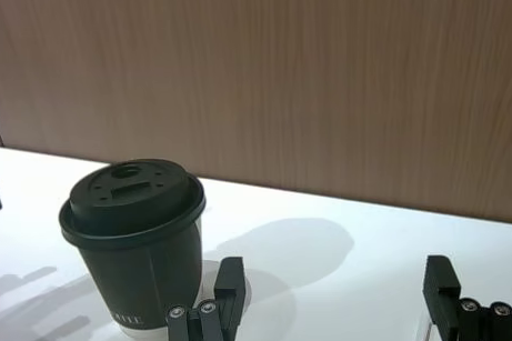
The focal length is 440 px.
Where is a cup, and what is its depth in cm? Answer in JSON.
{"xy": [131, 214], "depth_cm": 25.5}
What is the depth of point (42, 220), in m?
0.45
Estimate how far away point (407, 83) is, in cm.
39.8
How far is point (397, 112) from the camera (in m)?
0.41
